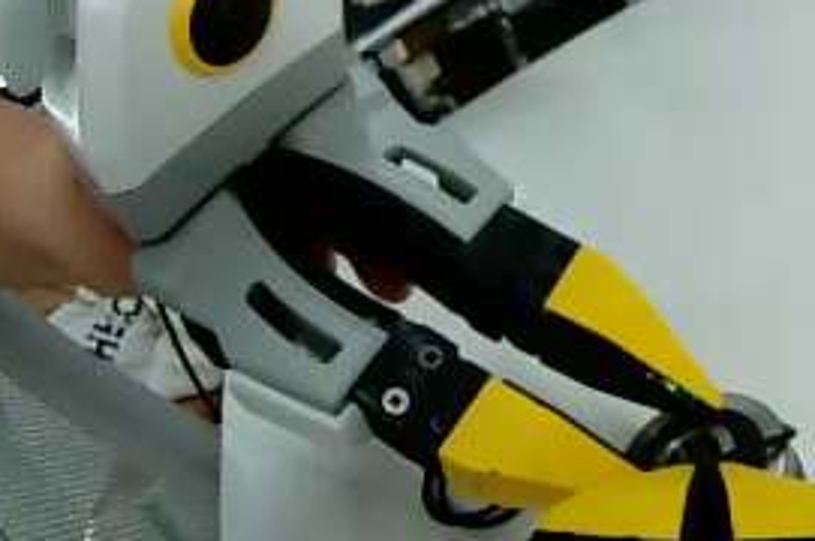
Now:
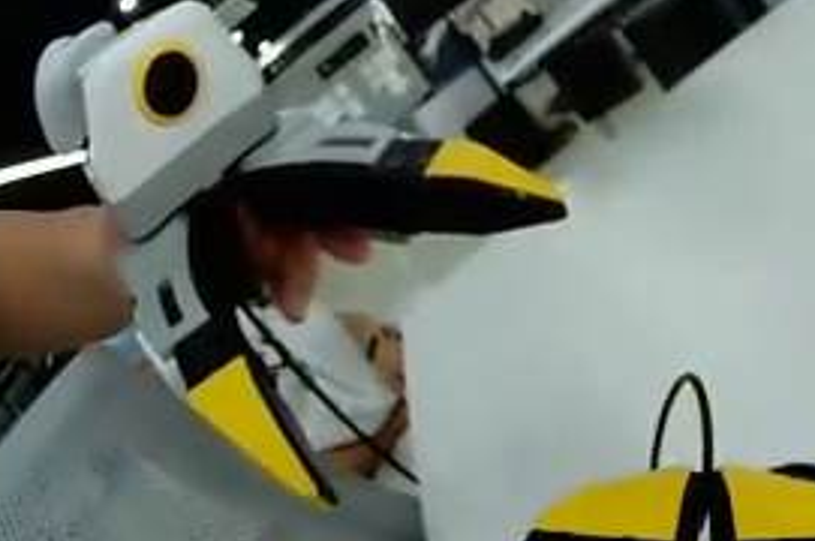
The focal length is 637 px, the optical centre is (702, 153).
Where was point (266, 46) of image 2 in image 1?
out of view
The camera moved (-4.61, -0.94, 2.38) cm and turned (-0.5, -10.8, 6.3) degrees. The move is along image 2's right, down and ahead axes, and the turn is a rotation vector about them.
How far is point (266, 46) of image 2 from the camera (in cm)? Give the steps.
Same point in image 1: out of view, so can't triangulate
Depth by eye ≈ 413.9 cm
